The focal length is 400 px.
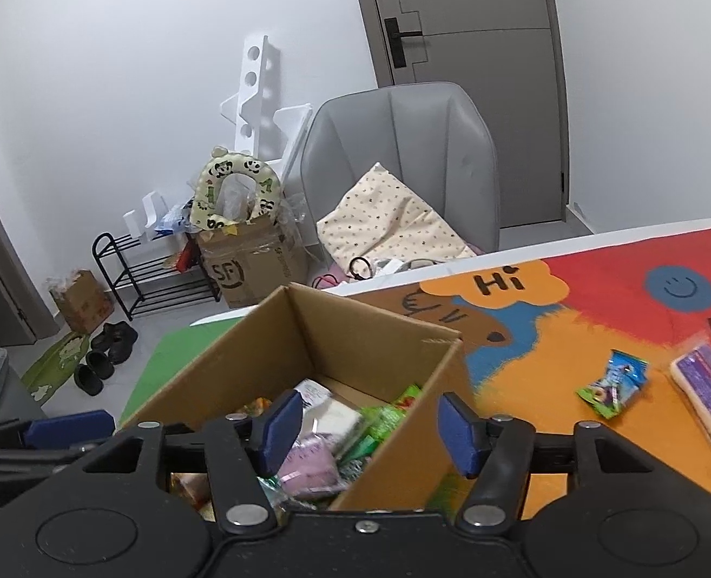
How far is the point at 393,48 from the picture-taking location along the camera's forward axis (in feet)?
5.054

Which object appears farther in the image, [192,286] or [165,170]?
[192,286]

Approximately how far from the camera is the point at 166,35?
1.462m

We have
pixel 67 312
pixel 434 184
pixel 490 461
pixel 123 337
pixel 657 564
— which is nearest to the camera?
pixel 657 564

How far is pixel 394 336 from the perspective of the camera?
0.885 feet

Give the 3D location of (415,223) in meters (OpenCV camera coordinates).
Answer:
(0.142, -0.156, 0.953)

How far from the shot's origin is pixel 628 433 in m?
0.240

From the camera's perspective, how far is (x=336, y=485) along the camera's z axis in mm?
219

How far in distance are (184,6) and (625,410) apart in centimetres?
205.3

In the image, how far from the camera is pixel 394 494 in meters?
0.192

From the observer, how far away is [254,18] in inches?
57.24

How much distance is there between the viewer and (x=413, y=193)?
3.121 feet

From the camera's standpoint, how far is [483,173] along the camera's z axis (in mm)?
858

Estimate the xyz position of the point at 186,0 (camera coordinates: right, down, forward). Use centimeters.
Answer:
(-77.7, -131.7, 137.7)

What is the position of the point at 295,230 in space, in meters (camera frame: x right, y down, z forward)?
(-0.268, -0.261, 1.793)

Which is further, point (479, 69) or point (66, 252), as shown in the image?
point (66, 252)

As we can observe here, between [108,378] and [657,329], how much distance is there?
2.122 metres

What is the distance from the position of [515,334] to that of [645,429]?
0.157 meters

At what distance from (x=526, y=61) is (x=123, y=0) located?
1.941m

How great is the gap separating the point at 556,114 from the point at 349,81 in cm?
99.6

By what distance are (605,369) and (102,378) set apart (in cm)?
209.9

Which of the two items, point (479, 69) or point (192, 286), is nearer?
point (479, 69)

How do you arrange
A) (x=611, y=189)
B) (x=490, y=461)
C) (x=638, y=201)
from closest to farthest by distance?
(x=490, y=461), (x=638, y=201), (x=611, y=189)
